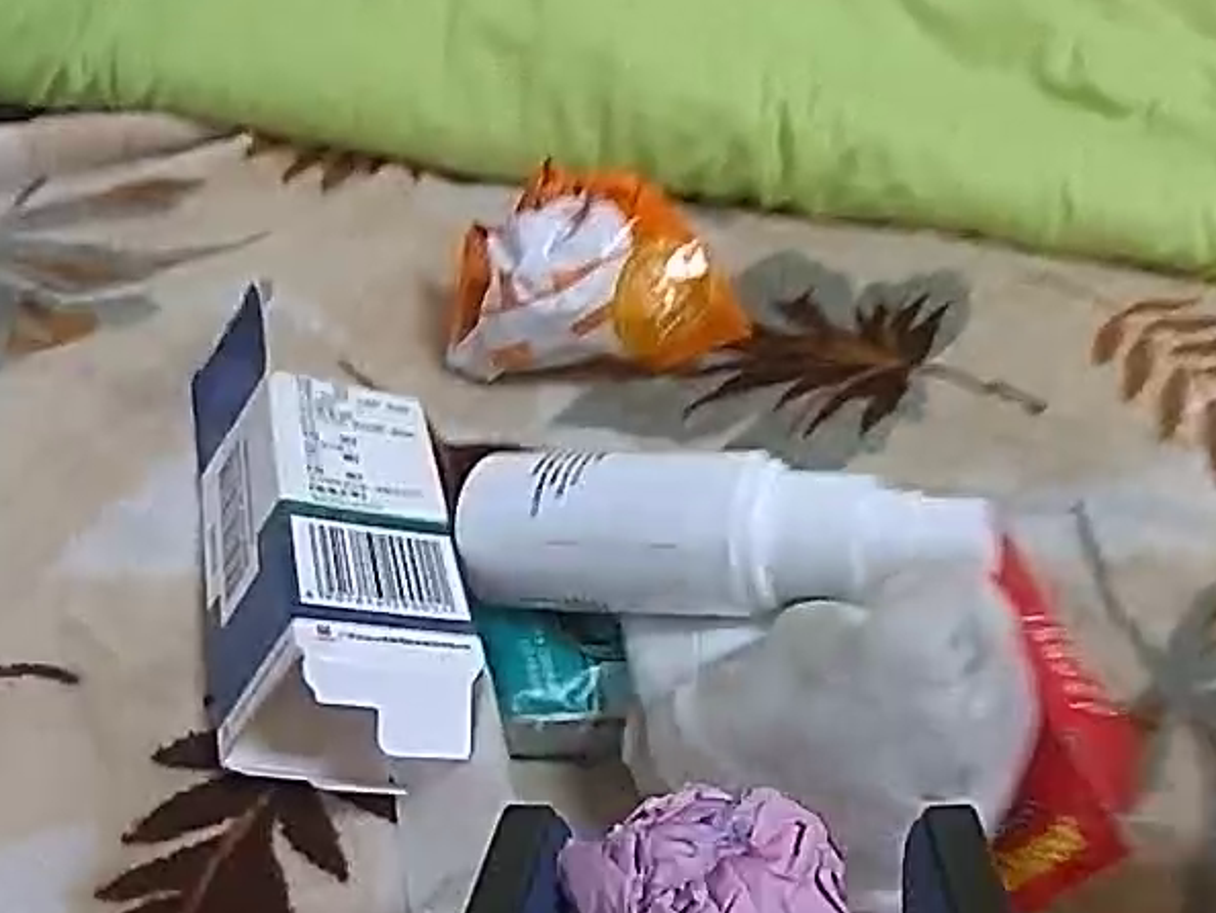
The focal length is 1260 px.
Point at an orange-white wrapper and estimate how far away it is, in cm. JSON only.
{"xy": [592, 273], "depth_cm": 32.6}
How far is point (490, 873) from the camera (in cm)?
10.7
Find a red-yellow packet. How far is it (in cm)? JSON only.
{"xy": [1059, 774], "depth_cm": 21.0}
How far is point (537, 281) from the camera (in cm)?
31.9
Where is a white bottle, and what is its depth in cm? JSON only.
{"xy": [670, 533], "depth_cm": 21.8}
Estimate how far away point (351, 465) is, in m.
0.235
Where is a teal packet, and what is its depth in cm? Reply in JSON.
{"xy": [557, 697], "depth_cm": 23.2}
